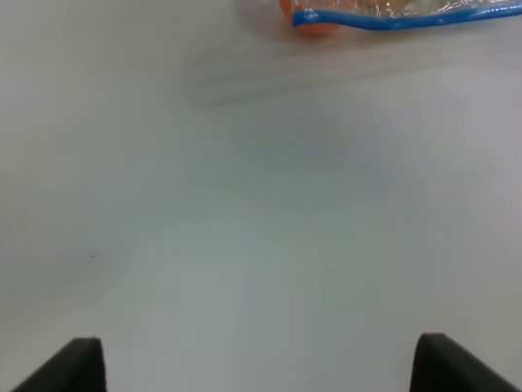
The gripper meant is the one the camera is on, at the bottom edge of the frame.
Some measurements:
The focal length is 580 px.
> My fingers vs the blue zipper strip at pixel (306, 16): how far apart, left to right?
Approximately 5.0 cm to the right.
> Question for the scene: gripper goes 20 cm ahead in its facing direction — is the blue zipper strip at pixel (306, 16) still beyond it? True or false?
True.
